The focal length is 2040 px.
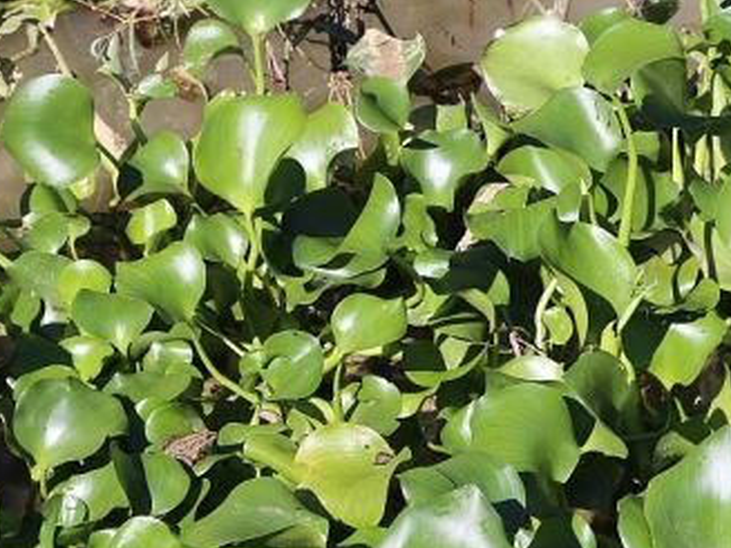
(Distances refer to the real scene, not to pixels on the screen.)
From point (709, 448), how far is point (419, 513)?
0.81ft

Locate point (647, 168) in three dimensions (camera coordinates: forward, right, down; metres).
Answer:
(2.15, 0.30, -0.11)

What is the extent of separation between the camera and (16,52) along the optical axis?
285 cm

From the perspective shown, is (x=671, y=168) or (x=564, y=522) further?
(x=671, y=168)

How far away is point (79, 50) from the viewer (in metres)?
2.91

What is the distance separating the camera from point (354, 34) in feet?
8.68

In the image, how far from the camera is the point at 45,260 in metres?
2.19

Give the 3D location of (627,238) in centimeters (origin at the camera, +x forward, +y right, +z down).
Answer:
(209, 27, -4)

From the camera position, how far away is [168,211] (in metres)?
2.27

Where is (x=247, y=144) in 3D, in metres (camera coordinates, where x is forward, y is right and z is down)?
(2.13, -0.12, -0.13)

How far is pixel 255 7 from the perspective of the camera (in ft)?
7.43

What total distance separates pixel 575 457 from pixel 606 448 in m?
0.04

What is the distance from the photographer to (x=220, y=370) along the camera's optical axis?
2.25 metres

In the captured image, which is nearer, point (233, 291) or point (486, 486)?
point (486, 486)

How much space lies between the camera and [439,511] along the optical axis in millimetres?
1567

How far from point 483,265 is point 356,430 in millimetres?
308

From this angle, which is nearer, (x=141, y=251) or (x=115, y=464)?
(x=115, y=464)

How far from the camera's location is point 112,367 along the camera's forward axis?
212 cm

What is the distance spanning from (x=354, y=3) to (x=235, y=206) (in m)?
0.54

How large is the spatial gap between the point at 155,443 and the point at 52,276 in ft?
0.77

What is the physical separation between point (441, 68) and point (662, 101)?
0.75 m
